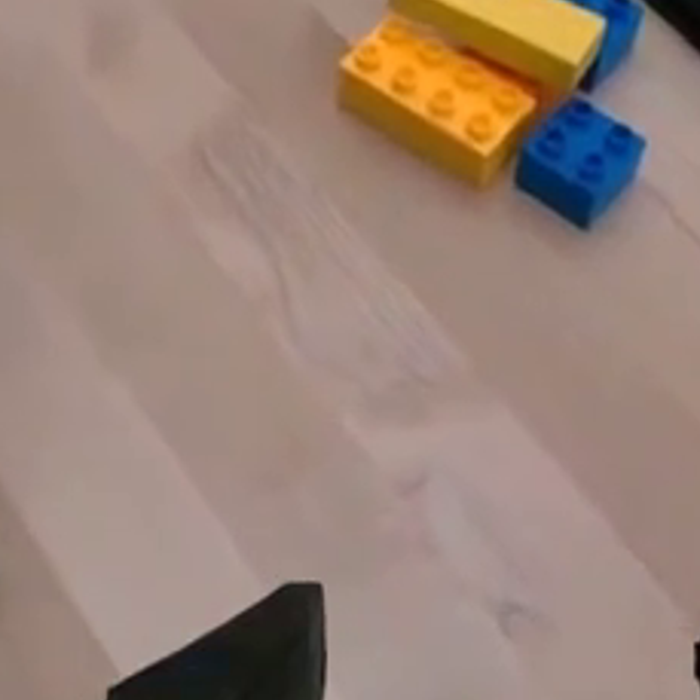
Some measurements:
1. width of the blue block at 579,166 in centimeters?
3.5 centimeters
